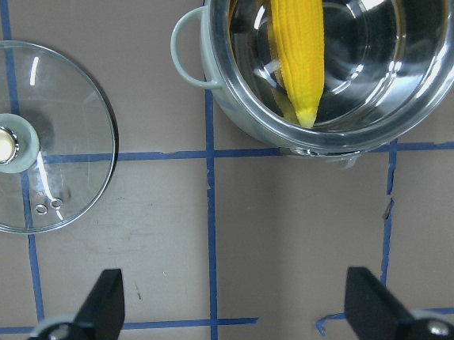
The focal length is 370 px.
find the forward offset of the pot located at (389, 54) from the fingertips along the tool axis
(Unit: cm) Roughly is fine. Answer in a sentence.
Along the tool axis, the pot sits beyond the tool tip by 27 cm.
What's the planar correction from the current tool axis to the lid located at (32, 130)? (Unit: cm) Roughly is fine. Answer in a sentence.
The alignment correction needed for the lid located at (32, 130) in the end effector's frame is 22 cm left and 5 cm up.
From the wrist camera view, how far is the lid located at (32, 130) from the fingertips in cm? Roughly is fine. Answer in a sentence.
Measured from the fingertips, the lid located at (32, 130) is 36 cm away.
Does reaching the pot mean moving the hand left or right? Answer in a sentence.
To reach the pot, the hand has to go right.
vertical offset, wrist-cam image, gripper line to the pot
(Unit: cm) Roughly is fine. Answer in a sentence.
On the wrist cam picture, the pot is away from where the fingers aim, vertically, by 13 cm up.
